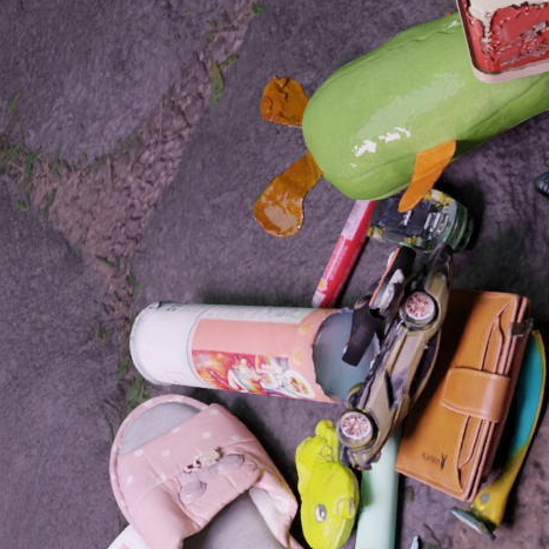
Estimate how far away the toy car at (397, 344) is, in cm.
68.6
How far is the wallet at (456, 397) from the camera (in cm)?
68.8
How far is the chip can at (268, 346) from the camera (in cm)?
82.7
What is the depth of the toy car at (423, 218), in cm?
75.7
